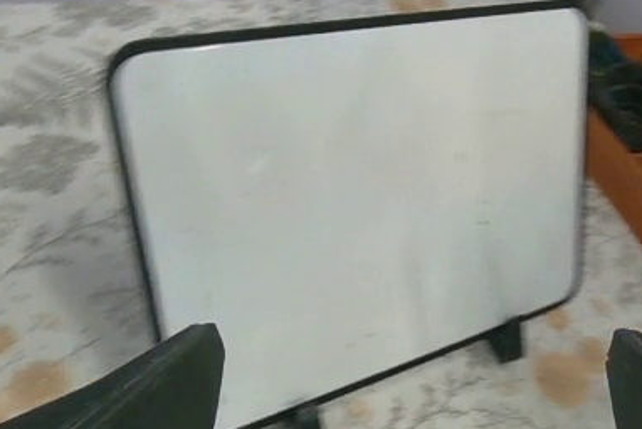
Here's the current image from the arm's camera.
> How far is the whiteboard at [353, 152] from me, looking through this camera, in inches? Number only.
15.3
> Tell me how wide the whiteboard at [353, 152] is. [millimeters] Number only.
203
